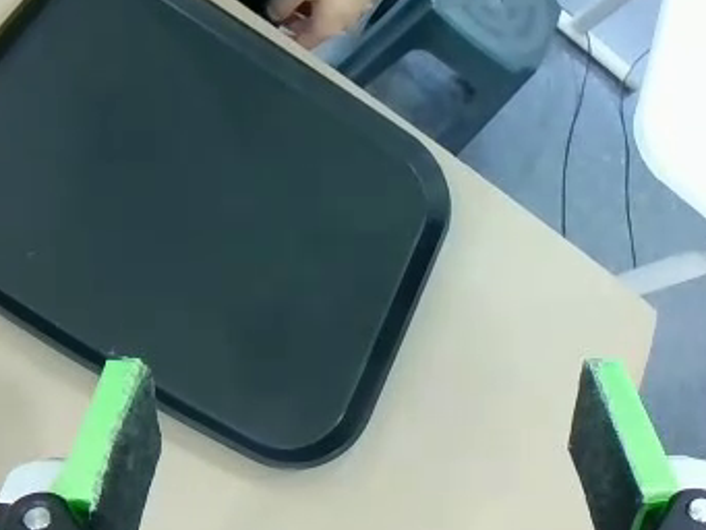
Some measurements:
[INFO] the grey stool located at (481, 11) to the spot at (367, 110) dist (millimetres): 797
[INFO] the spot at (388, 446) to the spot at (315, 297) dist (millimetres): 115
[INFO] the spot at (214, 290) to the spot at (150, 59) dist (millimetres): 171
